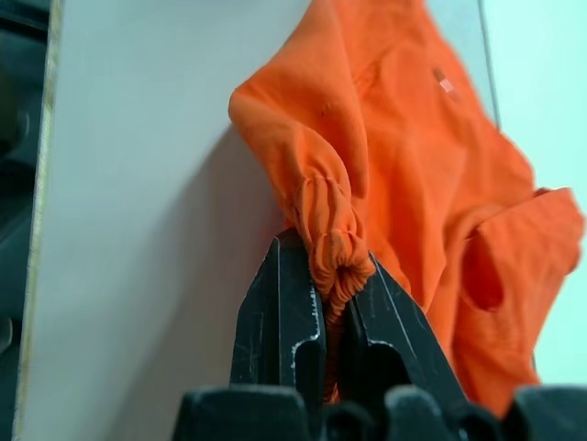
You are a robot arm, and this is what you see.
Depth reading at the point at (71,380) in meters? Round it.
about 0.12 m
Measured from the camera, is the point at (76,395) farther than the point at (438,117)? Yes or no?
no
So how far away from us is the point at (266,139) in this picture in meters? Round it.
about 0.09 m
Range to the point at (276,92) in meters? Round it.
about 0.10 m
